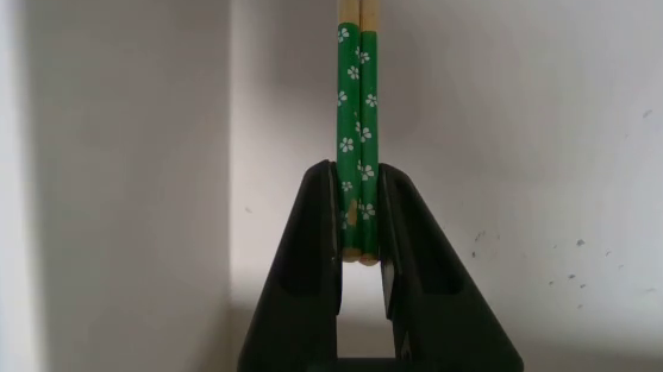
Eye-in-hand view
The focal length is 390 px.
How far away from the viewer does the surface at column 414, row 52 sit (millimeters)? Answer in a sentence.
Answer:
The z-distance from the camera to the surface at column 414, row 52 is 222 millimeters.
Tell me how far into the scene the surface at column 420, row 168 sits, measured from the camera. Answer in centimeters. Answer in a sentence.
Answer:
The surface at column 420, row 168 sits 22.8 centimeters from the camera.
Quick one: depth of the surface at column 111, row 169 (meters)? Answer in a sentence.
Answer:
Along the camera's viewing axis, the surface at column 111, row 169 is 0.144 meters out.
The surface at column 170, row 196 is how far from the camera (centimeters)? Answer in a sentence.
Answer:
The surface at column 170, row 196 is at a depth of 18.4 centimeters.
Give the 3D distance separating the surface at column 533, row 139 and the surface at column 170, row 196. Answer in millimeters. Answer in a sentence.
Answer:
Between the surface at column 533, row 139 and the surface at column 170, row 196, the distance is 193 millimeters.
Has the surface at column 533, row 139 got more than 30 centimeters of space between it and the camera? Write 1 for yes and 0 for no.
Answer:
0
